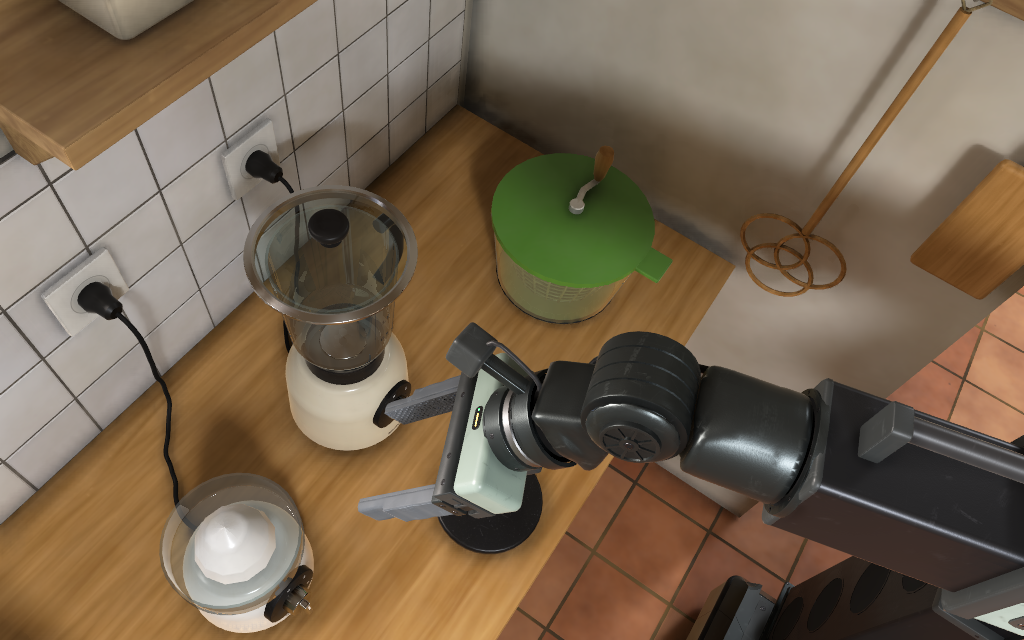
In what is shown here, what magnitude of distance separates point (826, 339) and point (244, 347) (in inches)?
38.87

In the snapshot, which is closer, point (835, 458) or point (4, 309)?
point (835, 458)

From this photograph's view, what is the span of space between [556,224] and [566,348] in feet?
0.669

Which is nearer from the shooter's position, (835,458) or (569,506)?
(835,458)

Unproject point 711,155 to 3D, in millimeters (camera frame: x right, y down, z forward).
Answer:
(320, -264, 1252)

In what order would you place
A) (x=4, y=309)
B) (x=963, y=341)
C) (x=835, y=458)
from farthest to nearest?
(x=963, y=341) → (x=4, y=309) → (x=835, y=458)

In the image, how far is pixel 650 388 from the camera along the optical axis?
46.2 cm

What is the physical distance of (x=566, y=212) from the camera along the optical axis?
1.151 metres

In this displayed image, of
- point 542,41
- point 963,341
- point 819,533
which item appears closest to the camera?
point 819,533

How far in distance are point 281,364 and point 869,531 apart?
88.3 cm

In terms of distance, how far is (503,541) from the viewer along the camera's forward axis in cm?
102.9

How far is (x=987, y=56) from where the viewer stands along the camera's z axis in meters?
0.918

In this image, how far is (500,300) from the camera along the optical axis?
1.254m

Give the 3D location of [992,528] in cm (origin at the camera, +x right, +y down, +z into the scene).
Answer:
(27.1, 11.7, 43.9)

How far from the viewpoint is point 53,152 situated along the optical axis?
525 mm

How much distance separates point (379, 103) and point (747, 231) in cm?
64.3

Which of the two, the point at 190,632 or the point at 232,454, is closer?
the point at 190,632

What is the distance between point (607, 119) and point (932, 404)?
1.543 metres

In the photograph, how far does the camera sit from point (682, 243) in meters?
1.361

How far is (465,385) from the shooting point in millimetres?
599

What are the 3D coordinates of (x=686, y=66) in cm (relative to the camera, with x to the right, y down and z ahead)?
(26.0, -37.8, 116.3)

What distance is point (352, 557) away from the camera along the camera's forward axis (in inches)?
40.12

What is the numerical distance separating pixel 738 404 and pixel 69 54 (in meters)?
0.516
